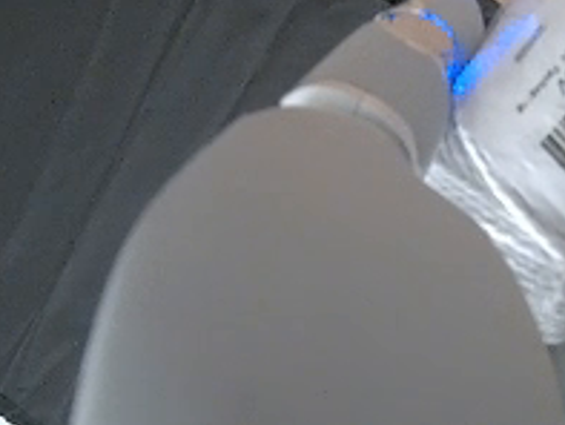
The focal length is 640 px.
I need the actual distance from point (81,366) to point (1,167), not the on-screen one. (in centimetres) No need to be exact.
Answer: 28 cm.
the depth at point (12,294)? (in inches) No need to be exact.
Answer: 41 in.
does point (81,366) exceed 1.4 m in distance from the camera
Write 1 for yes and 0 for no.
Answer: 0
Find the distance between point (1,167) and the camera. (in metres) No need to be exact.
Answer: 1.01 m.
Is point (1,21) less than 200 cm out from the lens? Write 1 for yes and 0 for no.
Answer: 1
